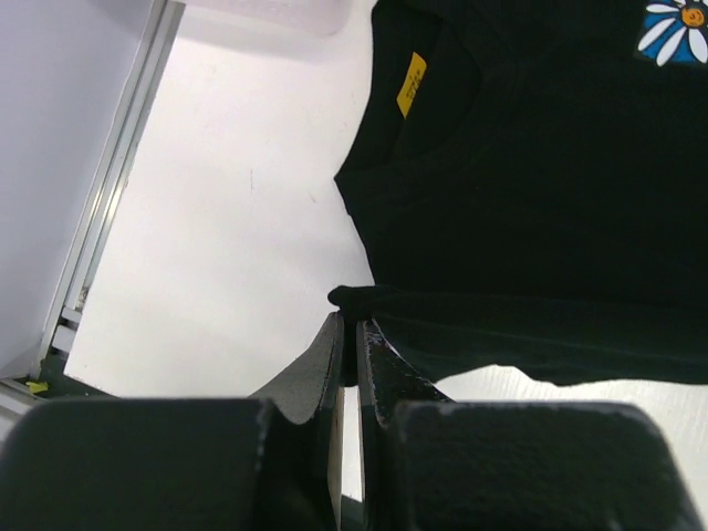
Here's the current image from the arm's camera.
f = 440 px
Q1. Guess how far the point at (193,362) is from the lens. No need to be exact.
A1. around 37 cm

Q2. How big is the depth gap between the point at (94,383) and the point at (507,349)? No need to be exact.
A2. around 7 cm

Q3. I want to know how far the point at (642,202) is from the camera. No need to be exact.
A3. around 31 cm

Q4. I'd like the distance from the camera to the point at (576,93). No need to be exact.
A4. around 32 cm

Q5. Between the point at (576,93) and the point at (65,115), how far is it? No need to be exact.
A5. around 44 cm

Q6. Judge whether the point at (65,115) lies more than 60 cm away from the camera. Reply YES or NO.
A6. NO

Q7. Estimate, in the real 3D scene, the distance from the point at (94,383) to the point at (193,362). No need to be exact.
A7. around 10 cm

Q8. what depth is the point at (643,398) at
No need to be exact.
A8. around 31 cm

